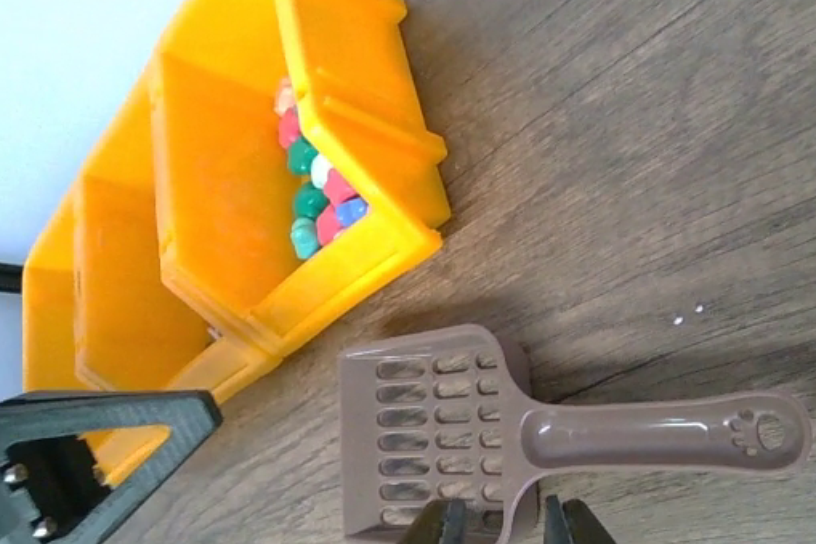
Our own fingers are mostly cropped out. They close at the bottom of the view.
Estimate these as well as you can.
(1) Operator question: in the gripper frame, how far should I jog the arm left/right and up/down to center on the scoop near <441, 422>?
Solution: 1.0 inches to the left; 3.5 inches down
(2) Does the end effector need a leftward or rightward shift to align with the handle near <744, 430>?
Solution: Right
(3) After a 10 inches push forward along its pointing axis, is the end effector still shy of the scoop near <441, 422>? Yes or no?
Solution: No
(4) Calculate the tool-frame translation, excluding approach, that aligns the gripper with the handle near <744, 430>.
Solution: 2.8 inches to the right; 1.5 inches down
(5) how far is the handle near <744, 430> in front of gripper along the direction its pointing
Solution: Around 3.1 inches
